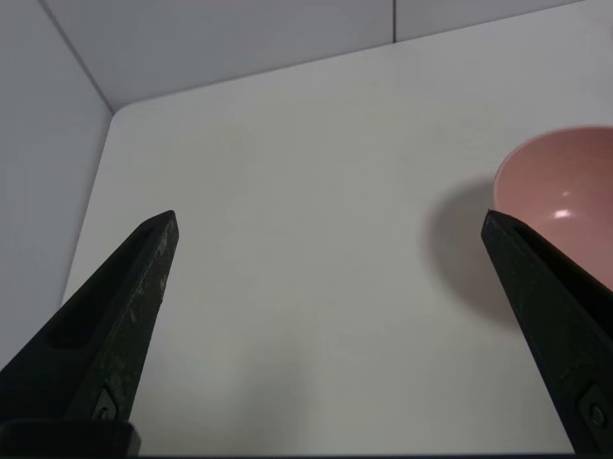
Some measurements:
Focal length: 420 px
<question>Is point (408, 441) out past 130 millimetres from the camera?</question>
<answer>Yes</answer>
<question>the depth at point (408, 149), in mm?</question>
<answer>Around 426 millimetres</answer>
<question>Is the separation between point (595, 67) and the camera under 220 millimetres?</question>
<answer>No</answer>
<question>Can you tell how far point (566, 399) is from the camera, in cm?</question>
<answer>Around 9 centimetres</answer>
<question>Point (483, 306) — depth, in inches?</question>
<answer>Around 12 inches</answer>
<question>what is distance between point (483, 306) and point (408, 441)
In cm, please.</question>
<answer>Around 11 centimetres</answer>
